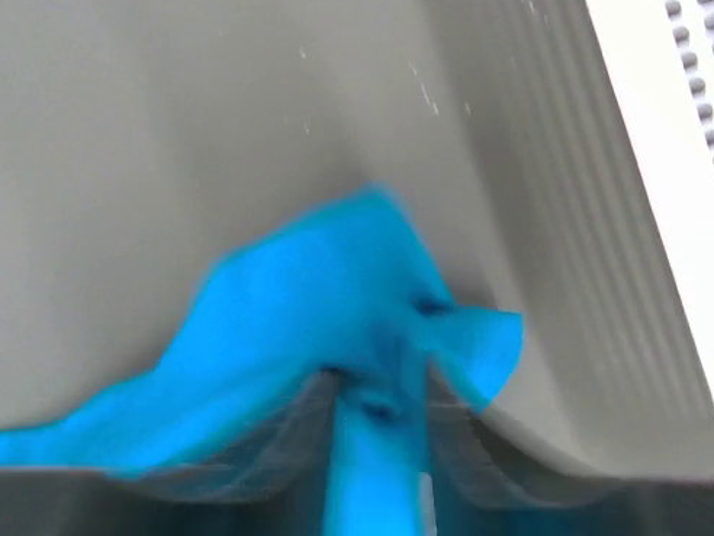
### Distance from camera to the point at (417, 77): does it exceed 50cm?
No

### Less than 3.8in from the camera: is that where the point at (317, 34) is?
No

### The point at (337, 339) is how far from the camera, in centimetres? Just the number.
21.1

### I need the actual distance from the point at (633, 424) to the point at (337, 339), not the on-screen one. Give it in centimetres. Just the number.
11.9

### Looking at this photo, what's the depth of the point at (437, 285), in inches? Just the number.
8.3

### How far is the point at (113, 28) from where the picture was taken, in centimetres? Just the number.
23.4

